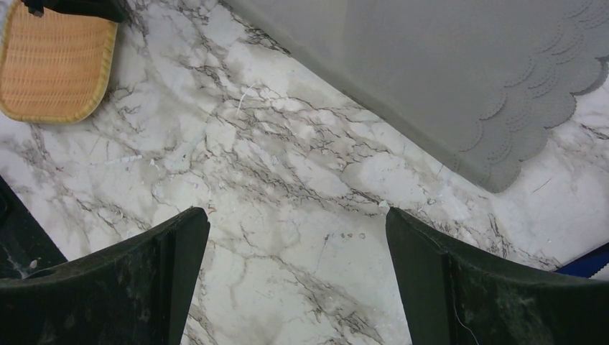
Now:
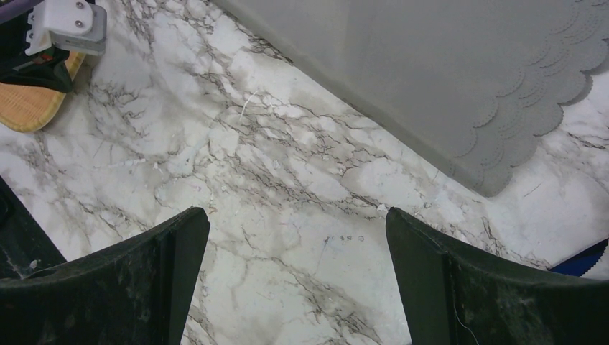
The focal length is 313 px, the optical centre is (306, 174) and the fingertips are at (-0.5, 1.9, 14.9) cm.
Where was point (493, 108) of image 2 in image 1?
[501, 98]
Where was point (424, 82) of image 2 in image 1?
[428, 72]
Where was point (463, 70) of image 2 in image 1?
[469, 59]
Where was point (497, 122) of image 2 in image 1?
[505, 114]
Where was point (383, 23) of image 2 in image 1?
[384, 9]
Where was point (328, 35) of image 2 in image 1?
[326, 24]
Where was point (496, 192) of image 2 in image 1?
[503, 187]
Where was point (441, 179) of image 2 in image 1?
[445, 174]
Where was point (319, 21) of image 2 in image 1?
[317, 9]
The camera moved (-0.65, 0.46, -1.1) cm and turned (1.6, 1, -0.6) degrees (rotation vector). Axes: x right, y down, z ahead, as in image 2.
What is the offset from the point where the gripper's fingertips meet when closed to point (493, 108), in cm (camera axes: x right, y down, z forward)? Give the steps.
Match in image 1: (501, 98)
Lens distortion: small
Without the rotation = (501, 98) rotated by (-1.6, -1, 0.6) degrees = (493, 110)
Shift in y = 110 - 108 = 2 px, too small to triangulate
Depth ≈ 29.1 cm
Right of the camera ≈ 17.6 cm
Down from the camera ≈ -6.2 cm
Offset = (right, down, depth) - fingertips = (17.6, -6.2, 29.1) - (-0.5, 1.9, 14.9) = (18.1, -8.1, 14.2) cm
Between the fingers? no
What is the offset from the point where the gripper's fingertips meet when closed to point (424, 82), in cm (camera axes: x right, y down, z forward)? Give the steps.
Match in image 1: (428, 72)
Lens distortion: small
Without the rotation = (428, 72) rotated by (-1.6, -1, 0.6) degrees = (422, 83)
Shift in x = 422 - 424 = -2 px, too small to triangulate
Depth ≈ 30.5 cm
Right of the camera = (x - centre x) × depth / focal length = (424 - 306) × 30.5 / 313 = 11.5 cm
Down from the camera = (y - centre y) × depth / focal length = (82 - 174) × 30.5 / 313 = -9.0 cm
Offset = (right, down, depth) - fingertips = (11.5, -9.0, 30.5) - (-0.5, 1.9, 14.9) = (12.0, -10.9, 15.6) cm
Between the fingers? no
